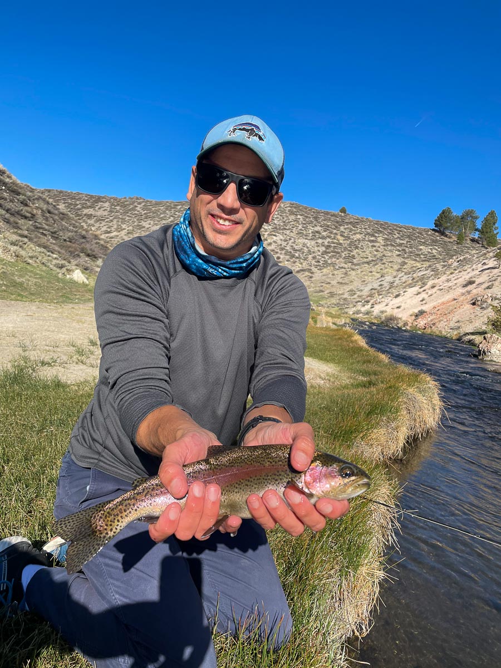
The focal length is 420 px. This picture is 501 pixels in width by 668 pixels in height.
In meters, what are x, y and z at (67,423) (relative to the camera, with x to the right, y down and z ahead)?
(-2.54, 1.24, 5.83)

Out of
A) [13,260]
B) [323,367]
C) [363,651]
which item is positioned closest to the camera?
[363,651]

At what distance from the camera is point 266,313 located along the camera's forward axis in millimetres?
3850

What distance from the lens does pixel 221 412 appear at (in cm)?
350

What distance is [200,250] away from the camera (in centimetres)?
353

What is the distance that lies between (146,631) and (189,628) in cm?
28

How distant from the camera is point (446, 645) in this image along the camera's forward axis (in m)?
4.44

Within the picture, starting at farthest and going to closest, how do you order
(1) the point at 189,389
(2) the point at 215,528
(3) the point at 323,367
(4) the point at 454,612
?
(3) the point at 323,367 > (4) the point at 454,612 > (1) the point at 189,389 > (2) the point at 215,528

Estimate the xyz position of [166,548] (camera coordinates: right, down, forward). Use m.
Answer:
(-0.61, 1.54, 3.04)

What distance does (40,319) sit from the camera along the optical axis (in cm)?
1430

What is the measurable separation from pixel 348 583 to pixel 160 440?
3.07m

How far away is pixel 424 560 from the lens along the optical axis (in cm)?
579

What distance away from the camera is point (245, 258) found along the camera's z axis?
11.9 feet

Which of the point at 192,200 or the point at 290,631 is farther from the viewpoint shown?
the point at 192,200

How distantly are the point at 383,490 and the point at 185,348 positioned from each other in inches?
167

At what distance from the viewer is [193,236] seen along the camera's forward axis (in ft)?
11.8

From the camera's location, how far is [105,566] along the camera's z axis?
2.86 m

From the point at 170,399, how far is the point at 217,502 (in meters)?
0.88

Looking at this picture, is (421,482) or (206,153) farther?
(421,482)

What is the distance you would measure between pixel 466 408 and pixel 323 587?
11418 mm

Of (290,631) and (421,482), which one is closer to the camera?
(290,631)

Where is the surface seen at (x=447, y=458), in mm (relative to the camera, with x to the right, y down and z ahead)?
(4416, 2805, 9461)

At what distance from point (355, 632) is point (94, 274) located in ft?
95.3
